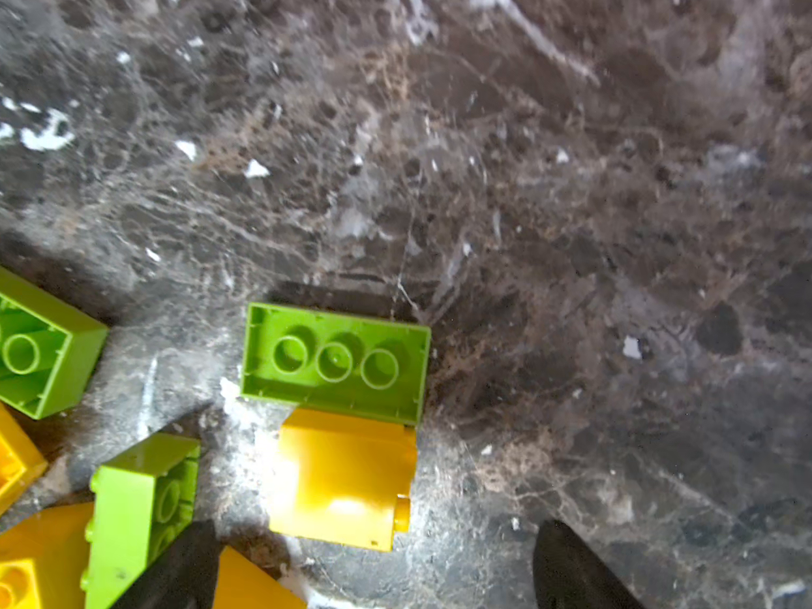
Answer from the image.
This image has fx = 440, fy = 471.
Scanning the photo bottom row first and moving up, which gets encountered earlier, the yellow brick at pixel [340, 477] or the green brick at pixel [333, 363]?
The yellow brick
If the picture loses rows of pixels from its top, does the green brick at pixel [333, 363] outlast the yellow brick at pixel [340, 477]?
No
